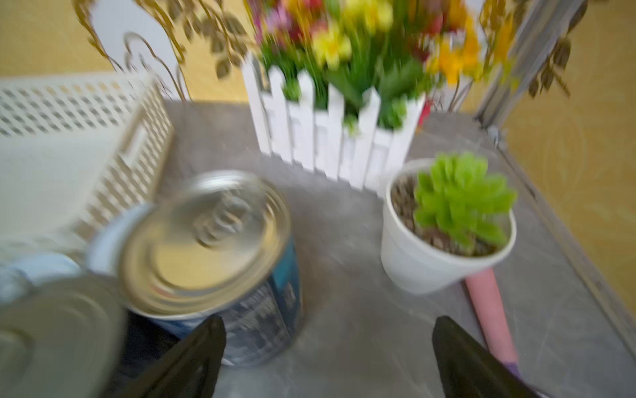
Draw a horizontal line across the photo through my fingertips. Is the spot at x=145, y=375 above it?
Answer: no
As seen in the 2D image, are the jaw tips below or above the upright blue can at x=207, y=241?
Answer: below
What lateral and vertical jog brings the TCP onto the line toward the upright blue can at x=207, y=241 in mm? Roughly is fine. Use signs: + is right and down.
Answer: (-56, -24)
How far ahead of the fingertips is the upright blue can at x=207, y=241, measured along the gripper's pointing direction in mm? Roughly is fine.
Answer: 24
